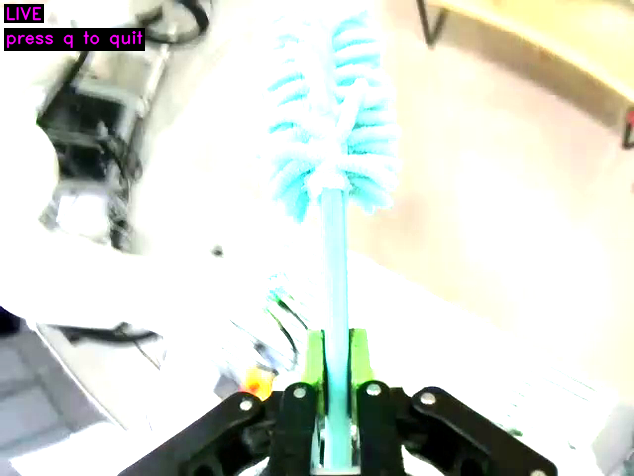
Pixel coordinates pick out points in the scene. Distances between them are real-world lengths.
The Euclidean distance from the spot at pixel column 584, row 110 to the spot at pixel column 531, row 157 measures 5.6 inches.
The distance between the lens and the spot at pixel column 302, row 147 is 4.9 inches.
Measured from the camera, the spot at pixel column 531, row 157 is 19.8 inches away.
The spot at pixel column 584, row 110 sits 17.9 inches from the camera.
